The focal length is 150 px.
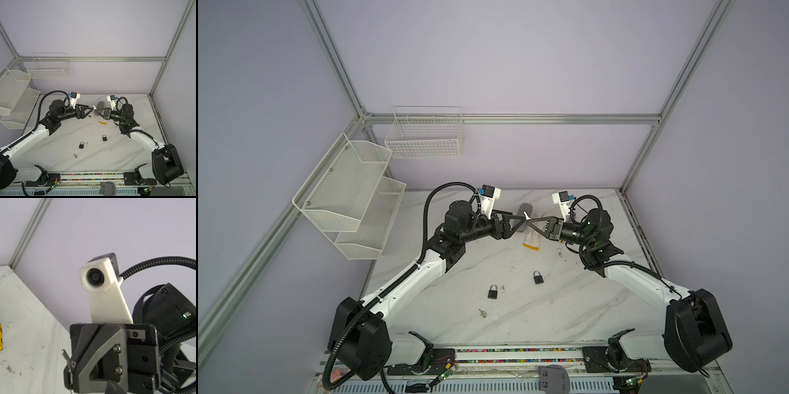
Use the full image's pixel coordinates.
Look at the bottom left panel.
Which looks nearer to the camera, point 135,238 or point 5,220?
point 5,220

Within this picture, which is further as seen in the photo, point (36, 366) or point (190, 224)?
point (190, 224)

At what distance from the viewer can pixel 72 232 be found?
26.26 inches

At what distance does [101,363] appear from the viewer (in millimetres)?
171

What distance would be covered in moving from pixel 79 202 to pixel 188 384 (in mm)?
642

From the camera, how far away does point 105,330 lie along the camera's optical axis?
0.170 metres

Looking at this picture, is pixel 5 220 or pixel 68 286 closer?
pixel 5 220

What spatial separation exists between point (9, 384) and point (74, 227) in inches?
23.84

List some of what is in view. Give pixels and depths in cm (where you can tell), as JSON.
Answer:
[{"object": "table", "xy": [39, 324], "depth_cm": 57.2}, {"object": "key", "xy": [66, 357]}]

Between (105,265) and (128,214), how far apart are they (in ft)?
1.756

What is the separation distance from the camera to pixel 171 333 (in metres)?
0.234

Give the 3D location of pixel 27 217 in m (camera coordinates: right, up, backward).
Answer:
(-0.307, 0.328, -0.619)

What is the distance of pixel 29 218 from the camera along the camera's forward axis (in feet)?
2.086

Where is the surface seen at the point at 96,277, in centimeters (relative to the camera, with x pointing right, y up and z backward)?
(-0.4, 2.0, -18.2)

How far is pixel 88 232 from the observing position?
660 millimetres

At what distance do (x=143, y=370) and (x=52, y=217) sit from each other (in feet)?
2.230

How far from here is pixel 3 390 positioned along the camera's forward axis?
1.012 ft

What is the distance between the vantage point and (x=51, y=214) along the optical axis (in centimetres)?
66.0
